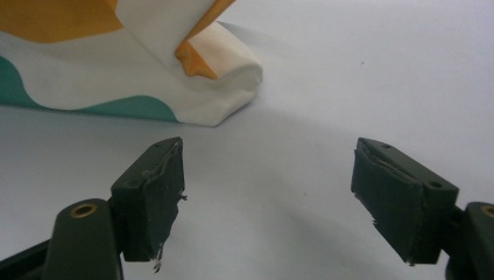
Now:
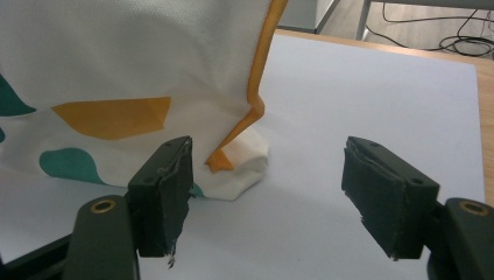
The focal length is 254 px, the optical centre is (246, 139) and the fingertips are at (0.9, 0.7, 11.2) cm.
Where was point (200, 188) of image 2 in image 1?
[172, 110]
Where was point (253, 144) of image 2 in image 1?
[240, 51]
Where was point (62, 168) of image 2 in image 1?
out of view
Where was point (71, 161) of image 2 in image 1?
out of view
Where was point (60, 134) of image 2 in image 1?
out of view
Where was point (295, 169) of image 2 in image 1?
[295, 91]
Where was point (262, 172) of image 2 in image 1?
[254, 91]
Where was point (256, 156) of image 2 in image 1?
[247, 64]
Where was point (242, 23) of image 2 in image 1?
out of view
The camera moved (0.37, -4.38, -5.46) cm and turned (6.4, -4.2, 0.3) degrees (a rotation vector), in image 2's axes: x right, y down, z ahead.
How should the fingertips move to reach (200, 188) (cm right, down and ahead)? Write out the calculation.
Match in image 1: (172, 110)
Lens distortion: small
With the camera's turn undone = (172, 110) rotated by (-6.4, 4.2, -0.3) degrees = (192, 139)
Disparity in y = 139 - 188 = -49 px
Pixels from centre = 139 - 139 = 0 px
Depth = (focal length * move down - pixels from centre * move ahead) / disparity = (254 * (-4.38) - 0 * (-5.46)) / (-49) = (-1112.52 - 0) / (-49) = -1112.52 / (-49) = 22.7 cm
Right of the camera = (x - centre x) * depth / focal length = (200 - 246) * 22.7 / 254 = -4.1 cm
Down from the camera = (y - centre y) * depth / focal length = (188 - 139) * 22.7 / 254 = 4.4 cm
Offset = (right, down, depth) - fingertips = (-4.1, 4.4, 22.7) - (0.9, 0.7, 11.2) = (-5.0, 3.7, 11.5) cm
Is that point where the fingertips would close? no
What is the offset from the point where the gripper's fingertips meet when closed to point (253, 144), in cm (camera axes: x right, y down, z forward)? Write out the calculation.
Match in image 1: (240, 51)
Lens distortion: small
With the camera's turn undone = (240, 51) rotated by (-6.4, 4.2, -0.3) degrees = (258, 82)
Disparity in y = 82 - 144 = -62 px
Pixels from centre = 82 - 139 = -57 px
Depth = (focal length * move down - pixels from centre * move ahead) / disparity = (254 * (-4.38) - (-57) * (-5.46)) / (-62) = (-1112.52 - 311.22) / (-62) = -1423.74 / (-62) = 23.0 cm
Right of the camera = (x - centre x) * depth / focal length = (253 - 246) * 23.0 / 254 = 0.6 cm
Down from the camera = (y - centre y) * depth / focal length = (144 - 139) * 23.0 / 254 = 0.5 cm
Offset = (right, down, depth) - fingertips = (0.6, 0.5, 23.0) - (0.9, 0.7, 11.2) = (-0.3, -0.2, 11.8) cm
Is that point where the fingertips would close? no
